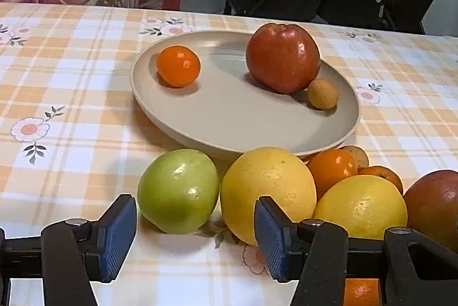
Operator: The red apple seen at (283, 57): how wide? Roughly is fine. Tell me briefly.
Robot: Something like 7 centimeters.
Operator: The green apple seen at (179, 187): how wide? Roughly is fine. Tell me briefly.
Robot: Something like 4 centimeters.
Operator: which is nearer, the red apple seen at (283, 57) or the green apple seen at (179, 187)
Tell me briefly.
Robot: The green apple, it seems.
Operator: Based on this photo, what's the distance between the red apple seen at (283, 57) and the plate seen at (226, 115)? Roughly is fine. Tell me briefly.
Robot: My estimate is 7 centimeters.
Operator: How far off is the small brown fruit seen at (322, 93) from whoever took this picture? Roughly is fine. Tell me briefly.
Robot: 34 centimeters from the camera.
